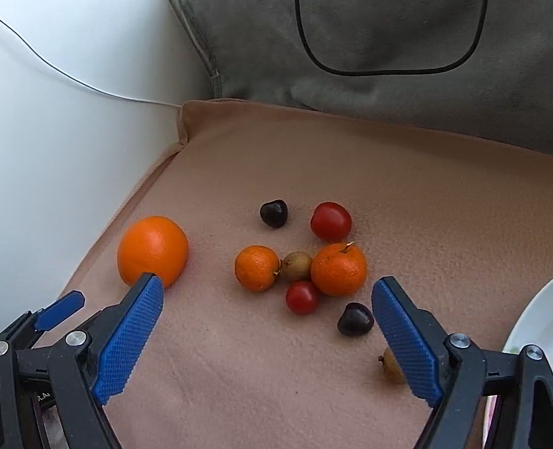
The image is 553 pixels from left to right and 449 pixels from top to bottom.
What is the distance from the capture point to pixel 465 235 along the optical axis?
8.03 inches

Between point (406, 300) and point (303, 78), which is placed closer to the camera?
point (406, 300)

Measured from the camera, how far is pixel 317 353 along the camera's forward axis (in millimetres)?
200

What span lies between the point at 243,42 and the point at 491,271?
34.7 centimetres

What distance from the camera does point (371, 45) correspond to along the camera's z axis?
0.707 feet

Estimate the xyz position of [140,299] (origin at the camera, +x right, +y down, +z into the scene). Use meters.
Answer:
(-0.046, 0.027, 0.092)

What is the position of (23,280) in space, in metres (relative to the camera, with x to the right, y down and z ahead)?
(-0.303, 0.077, 0.258)

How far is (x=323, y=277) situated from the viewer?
8.07 inches

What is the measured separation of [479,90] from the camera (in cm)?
17.9

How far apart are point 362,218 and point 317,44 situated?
0.170 meters

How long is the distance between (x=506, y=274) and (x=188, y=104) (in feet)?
1.330

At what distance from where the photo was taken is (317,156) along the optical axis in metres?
0.302

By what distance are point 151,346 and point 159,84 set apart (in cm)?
31.6

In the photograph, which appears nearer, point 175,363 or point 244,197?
point 175,363

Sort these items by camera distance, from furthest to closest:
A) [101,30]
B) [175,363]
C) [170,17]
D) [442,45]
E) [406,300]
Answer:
[170,17] → [101,30] → [175,363] → [442,45] → [406,300]

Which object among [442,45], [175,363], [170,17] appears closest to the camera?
[442,45]

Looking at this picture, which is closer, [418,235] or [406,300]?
[406,300]

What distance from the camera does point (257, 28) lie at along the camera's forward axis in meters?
0.275

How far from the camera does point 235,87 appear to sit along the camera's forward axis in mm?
364

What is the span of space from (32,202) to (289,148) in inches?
11.98

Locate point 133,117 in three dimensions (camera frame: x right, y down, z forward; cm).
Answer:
(-18.1, -13.3, 32.8)

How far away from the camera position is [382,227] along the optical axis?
237mm

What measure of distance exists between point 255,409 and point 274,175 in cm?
22.5
